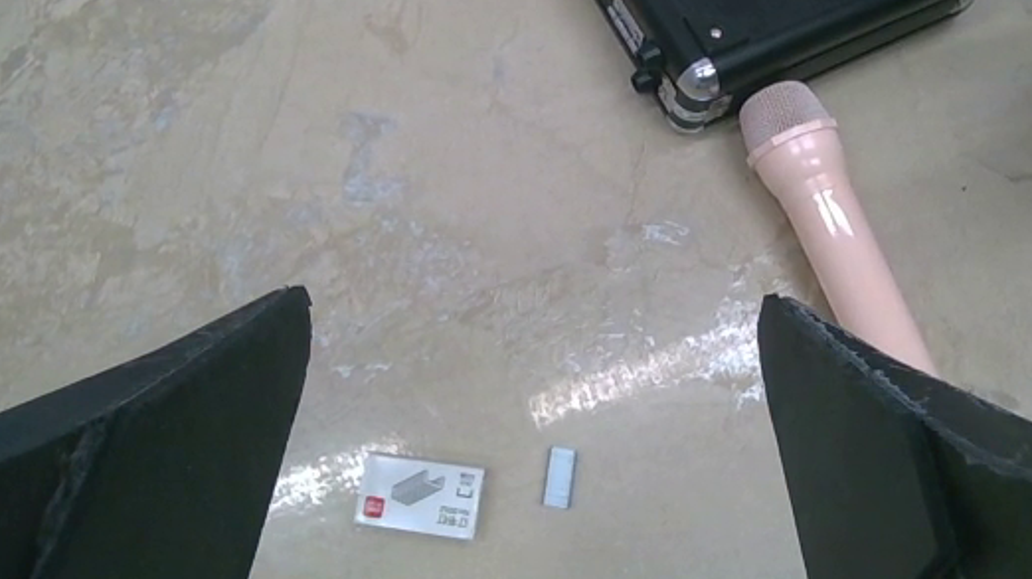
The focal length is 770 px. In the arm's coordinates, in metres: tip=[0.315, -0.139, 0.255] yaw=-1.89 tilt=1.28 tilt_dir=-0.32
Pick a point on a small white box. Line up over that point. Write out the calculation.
Small white box: at (408, 495)
Spot straight below the gripper: (548, 451)
Gap right in the image ≈ -0.060 m
Gap up in the image ≈ -0.021 m
Image right, in the arm's axes = (cos(yaw), sin(yaw)) = (cos(-1.89), sin(-1.89)) = (-0.314, -0.949)
Image up, in the arm's axes = (-sin(yaw), cos(yaw)) = (0.949, -0.314)
Move = gap right × image right + gap up × image up = -0.060 × (-0.314, -0.949) + (-0.021) × (0.949, -0.314) = (-0.001, 0.064) m
Target = tip + move = (0.315, -0.139) + (-0.001, 0.064) = (0.314, -0.075) m
Distance to move = √((-0.001)² + 0.064²) = 0.064 m
Lined up before moving (within 0.02 m)? 0.064 ≥ 0.02, so no
